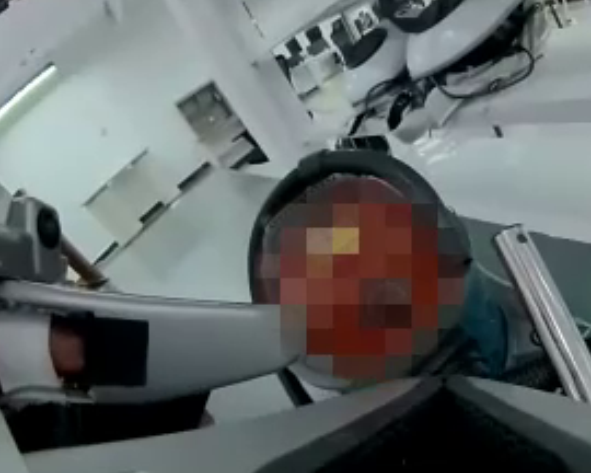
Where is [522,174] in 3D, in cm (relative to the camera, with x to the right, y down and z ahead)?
(83.6, -23.9, 103.0)

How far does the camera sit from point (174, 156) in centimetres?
467.8

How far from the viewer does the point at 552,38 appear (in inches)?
26.06

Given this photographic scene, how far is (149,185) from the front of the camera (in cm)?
460.4

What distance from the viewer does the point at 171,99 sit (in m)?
4.540

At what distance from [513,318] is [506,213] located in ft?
1.914

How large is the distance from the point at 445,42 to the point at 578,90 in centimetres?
32.1

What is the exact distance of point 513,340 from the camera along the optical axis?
45.6 cm

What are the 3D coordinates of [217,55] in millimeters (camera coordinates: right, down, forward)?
(-399, -795, 1484)

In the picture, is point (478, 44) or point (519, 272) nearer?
point (519, 272)

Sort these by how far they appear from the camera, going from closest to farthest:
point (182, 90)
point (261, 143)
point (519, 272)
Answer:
point (519, 272) < point (261, 143) < point (182, 90)

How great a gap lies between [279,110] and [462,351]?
1492 mm

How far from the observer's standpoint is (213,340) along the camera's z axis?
0.103 m

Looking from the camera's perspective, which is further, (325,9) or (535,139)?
(535,139)

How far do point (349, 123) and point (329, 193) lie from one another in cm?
76.4

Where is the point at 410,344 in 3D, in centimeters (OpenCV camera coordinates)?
(11.5, 11.9, 33.4)

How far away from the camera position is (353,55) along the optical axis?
101.3cm

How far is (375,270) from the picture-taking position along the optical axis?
34.5 centimetres

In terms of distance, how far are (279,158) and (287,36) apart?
0.773 meters

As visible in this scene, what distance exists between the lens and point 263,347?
0.108 m

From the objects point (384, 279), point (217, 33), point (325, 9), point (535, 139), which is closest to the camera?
point (384, 279)

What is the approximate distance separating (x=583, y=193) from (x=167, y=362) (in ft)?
3.723
